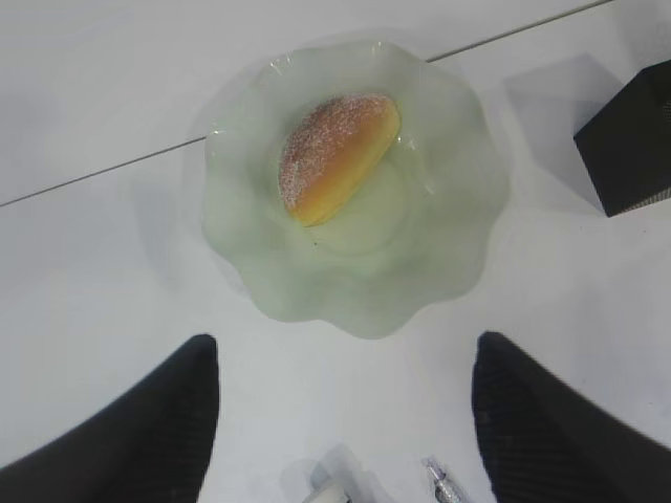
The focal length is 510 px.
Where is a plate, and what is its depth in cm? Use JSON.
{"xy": [404, 248], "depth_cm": 40.6}
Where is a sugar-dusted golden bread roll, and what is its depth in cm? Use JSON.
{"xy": [341, 140], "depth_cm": 36.0}
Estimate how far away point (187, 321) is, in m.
0.408
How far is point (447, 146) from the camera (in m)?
0.393
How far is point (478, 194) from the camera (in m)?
0.373
